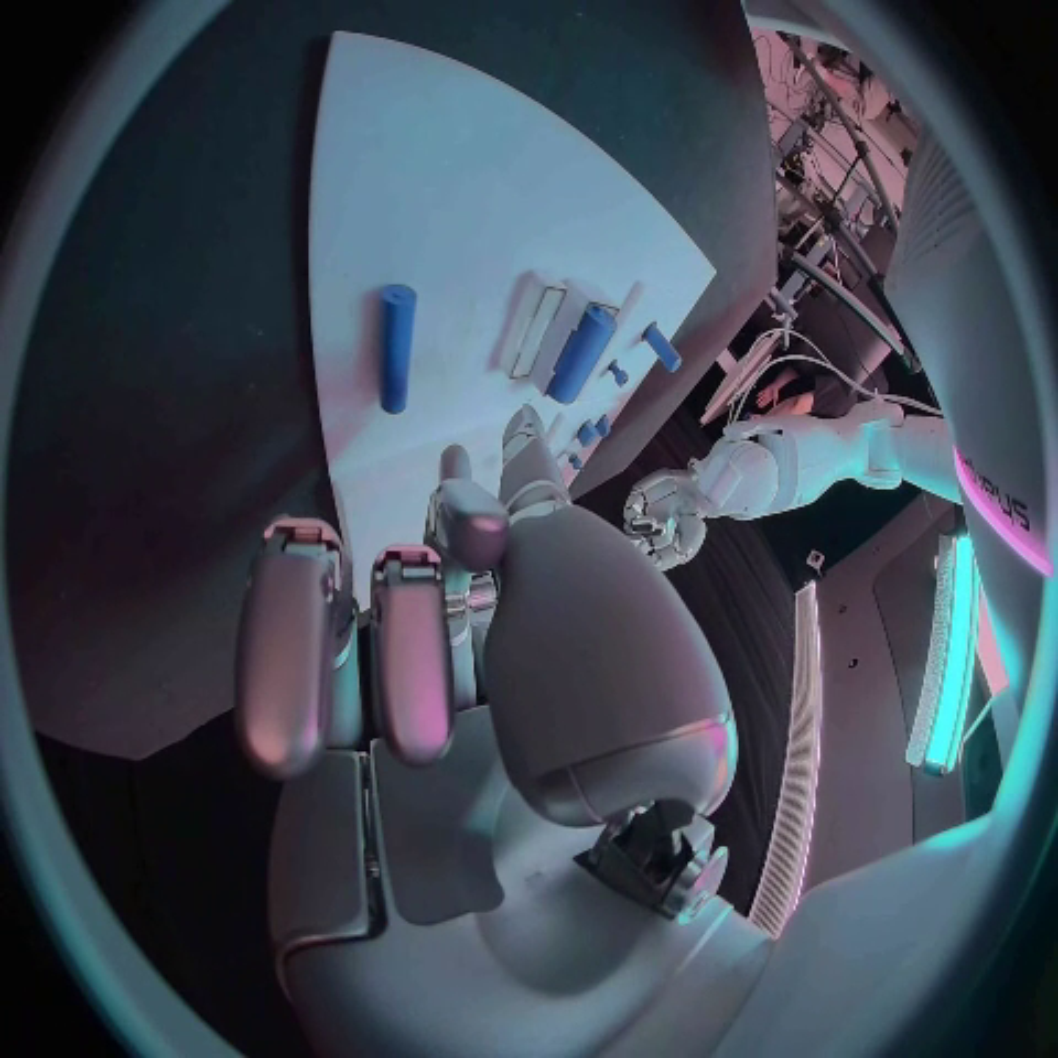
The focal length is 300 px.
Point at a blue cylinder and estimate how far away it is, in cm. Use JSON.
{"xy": [397, 303], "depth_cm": 9.7}
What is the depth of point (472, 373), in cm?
17.6
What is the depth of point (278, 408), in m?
0.106
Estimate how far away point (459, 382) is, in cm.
17.5
